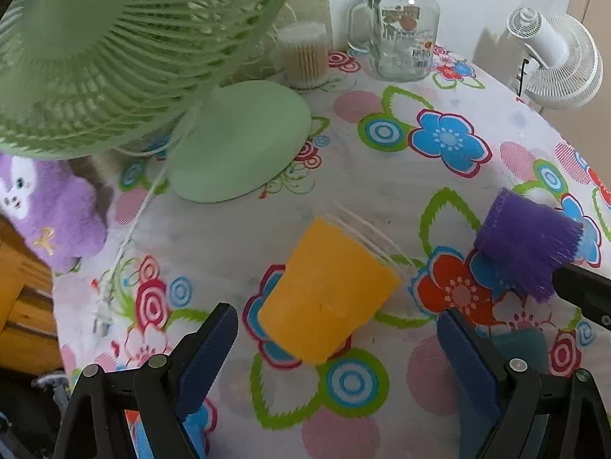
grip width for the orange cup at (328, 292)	2.3 inches
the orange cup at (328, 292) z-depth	5.3 inches
